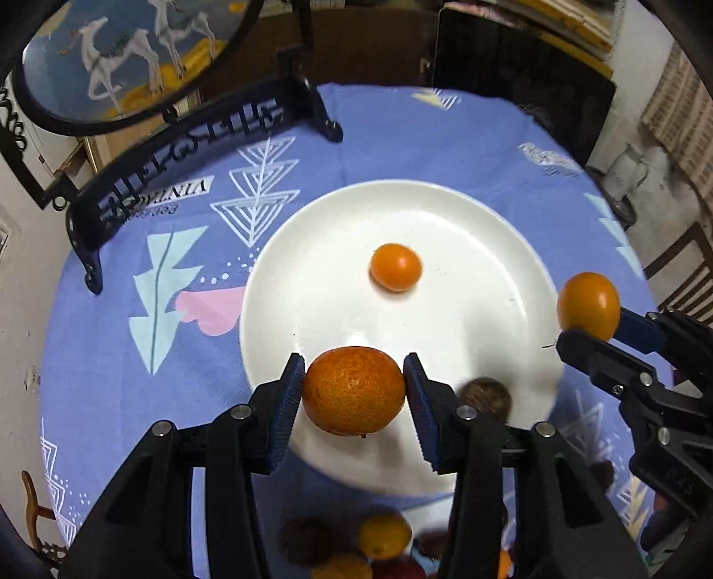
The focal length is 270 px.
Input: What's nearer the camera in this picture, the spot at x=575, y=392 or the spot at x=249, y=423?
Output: the spot at x=249, y=423
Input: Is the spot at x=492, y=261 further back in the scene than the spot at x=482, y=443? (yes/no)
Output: yes
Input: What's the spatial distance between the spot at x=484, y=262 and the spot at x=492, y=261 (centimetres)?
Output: 0.8 cm
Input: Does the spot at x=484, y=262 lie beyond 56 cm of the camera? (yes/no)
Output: no
